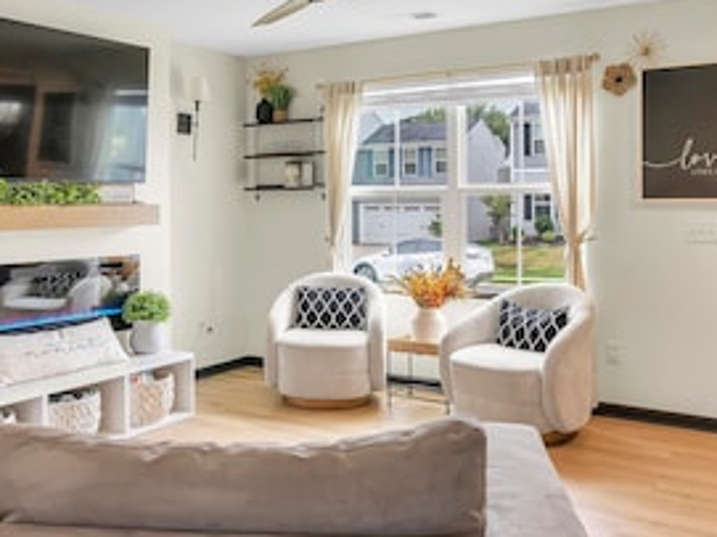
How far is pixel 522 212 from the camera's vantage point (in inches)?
208

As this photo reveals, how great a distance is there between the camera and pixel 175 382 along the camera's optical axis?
4842 mm

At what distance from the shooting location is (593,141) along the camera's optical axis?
4855mm

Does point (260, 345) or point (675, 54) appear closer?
point (675, 54)

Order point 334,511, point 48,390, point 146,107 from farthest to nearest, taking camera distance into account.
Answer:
1. point 146,107
2. point 48,390
3. point 334,511

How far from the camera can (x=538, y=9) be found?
4.76 meters

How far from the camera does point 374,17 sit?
15.8 ft

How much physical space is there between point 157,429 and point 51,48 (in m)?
2.19

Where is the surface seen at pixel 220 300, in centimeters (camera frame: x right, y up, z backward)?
(-105, -23, -605)

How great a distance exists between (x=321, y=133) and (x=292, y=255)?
3.07ft

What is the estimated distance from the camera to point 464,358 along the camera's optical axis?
4428 mm

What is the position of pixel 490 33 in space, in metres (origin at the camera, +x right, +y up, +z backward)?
(0.85, 1.53, -5.16)

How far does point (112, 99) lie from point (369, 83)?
72.9 inches

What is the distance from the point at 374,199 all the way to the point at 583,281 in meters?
1.62

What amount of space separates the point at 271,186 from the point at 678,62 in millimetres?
2940

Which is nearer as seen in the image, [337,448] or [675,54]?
[337,448]

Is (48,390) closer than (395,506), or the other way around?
(395,506)

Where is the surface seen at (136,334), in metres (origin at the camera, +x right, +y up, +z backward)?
(-1.33, -0.38, -4.77)

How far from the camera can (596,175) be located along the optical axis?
191 inches

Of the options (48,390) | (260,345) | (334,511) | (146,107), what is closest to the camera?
(334,511)

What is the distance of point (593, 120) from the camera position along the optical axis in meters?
4.84

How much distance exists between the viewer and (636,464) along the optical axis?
4.09 metres

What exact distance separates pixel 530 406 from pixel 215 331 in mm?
2660
